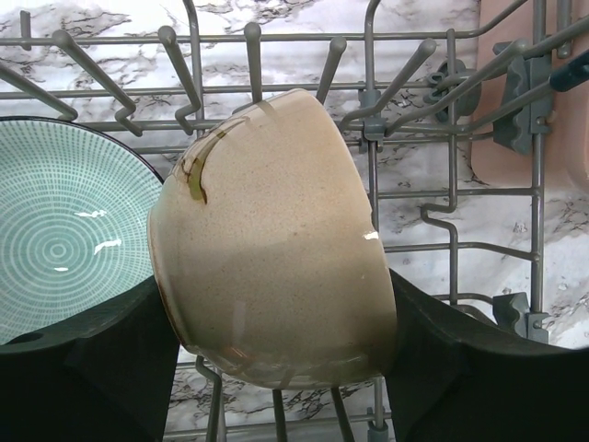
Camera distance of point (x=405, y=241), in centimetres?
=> 23.7 cm
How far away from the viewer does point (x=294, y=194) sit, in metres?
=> 0.099 m
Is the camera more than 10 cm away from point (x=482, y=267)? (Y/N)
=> Y
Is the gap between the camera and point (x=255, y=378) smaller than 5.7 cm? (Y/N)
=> N
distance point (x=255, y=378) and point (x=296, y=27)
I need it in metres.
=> 0.204 m
